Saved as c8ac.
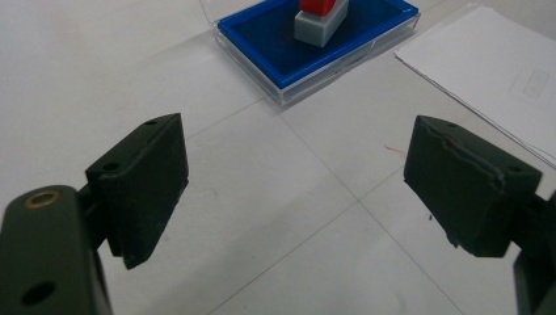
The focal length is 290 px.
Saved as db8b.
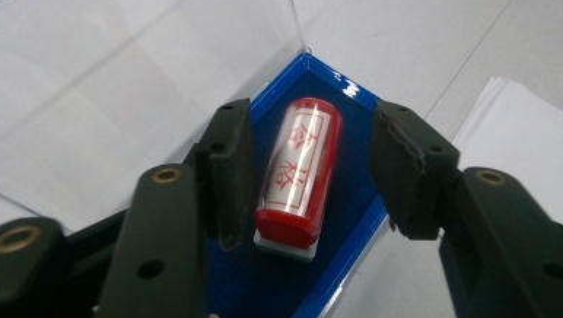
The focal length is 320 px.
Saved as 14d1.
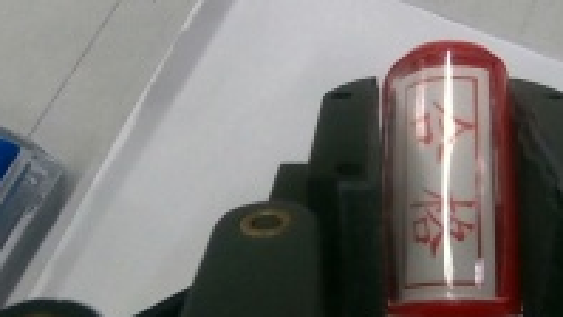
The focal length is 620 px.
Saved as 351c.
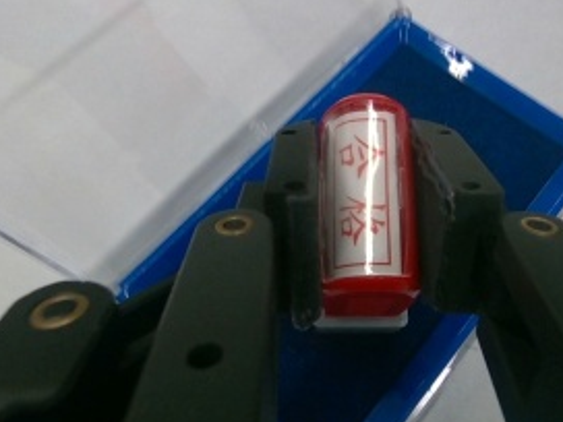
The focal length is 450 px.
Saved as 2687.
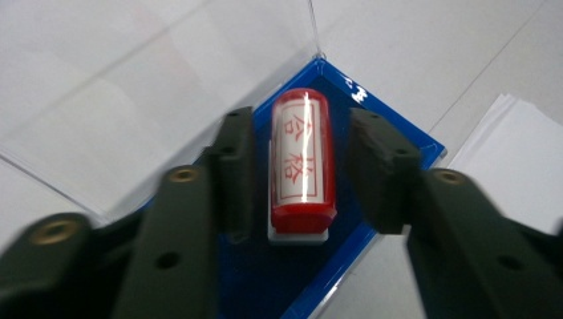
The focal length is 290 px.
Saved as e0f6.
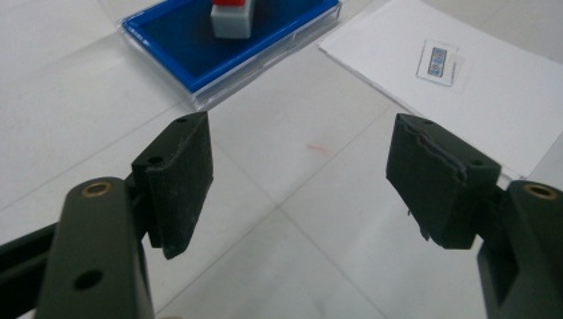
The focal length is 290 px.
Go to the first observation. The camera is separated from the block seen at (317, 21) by 0.189 meters.
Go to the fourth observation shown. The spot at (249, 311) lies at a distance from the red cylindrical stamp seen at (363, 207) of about 0.044 meters.
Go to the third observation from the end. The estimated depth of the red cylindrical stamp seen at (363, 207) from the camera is 0.097 meters.
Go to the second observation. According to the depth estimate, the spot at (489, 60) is 0.189 meters from the camera.
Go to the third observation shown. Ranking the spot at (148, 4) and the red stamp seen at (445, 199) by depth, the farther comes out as the spot at (148, 4).
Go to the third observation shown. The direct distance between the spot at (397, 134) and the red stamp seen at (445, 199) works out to 0.015 meters.
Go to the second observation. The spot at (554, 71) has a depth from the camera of 0.186 meters.
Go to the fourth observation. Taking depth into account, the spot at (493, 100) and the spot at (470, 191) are 0.080 meters apart.
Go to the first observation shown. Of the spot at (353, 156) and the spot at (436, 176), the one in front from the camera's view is the spot at (436, 176).
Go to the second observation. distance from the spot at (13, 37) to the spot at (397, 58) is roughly 0.236 meters
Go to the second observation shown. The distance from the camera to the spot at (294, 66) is 0.164 meters.
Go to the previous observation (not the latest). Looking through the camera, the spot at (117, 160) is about 0.155 meters away.
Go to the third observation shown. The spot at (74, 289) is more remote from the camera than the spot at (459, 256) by 0.043 meters.
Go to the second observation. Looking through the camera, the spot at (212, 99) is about 0.178 meters away.
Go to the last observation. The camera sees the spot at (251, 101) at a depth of 0.184 meters.
